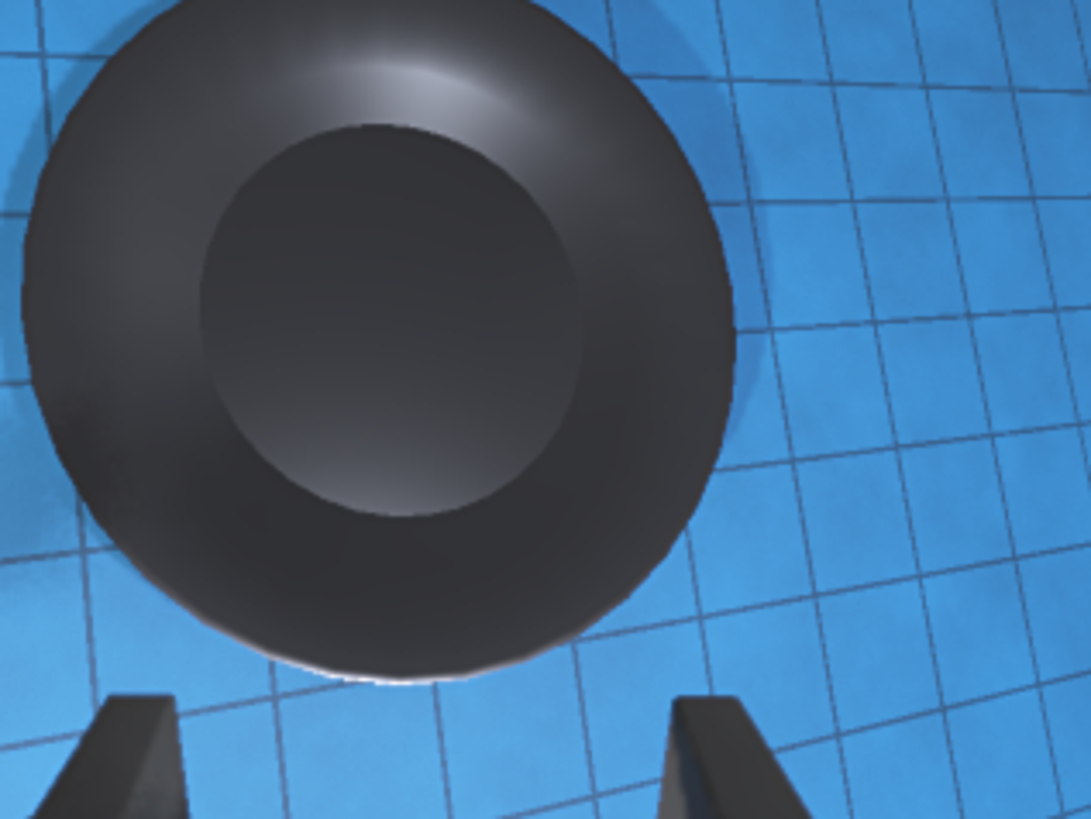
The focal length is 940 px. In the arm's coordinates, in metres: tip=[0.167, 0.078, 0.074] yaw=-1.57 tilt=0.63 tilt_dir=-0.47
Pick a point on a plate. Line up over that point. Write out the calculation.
Plate: at (376, 318)
Where the gripper would land if it went straight down: (237, 628)
Offset right in the image ≈ 0.044 m
Offset up in the image ≈ 0.097 m
Image right, in the arm's axes = (cos(yaw), sin(yaw)) = (cos(-1.57), sin(-1.57)) = (0.001, -1.000)
Image up, in the arm's axes = (-sin(yaw), cos(yaw)) = (1.000, 0.001)
Move = offset right × image right + offset up × image up = 0.044 × (0.001, -1.000) + 0.097 × (1.000, 0.001) = (0.097, -0.044) m
New position = tip + move = (0.167, 0.078) + (0.097, -0.044) = (0.264, 0.034) m
Distance to move = √(0.097² + (-0.044)²) = 0.107 m
Lined up already (within 0.02 m)? 0.107 ≥ 0.02, so no
